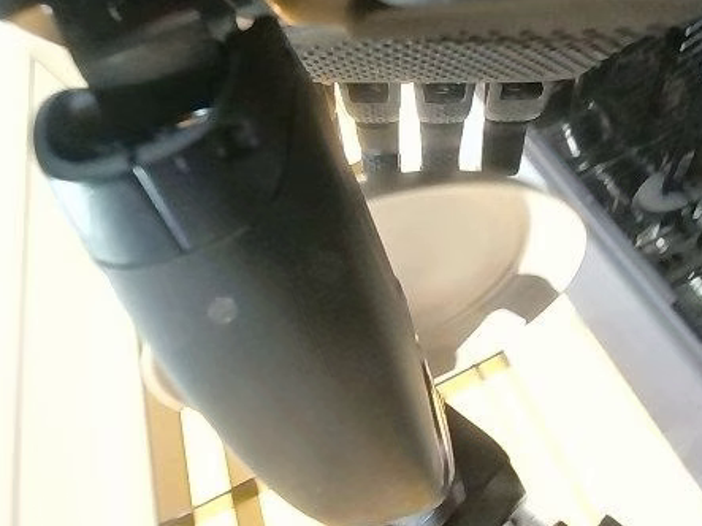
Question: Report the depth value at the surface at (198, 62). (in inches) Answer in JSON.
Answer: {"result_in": 2.0}

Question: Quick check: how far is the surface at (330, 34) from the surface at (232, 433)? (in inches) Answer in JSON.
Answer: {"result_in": 2.5}

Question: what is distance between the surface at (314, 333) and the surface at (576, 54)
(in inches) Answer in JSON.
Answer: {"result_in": 2.3}

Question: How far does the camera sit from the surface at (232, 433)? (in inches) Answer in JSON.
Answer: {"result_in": 3.3}

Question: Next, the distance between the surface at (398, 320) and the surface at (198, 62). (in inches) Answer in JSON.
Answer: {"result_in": 1.9}

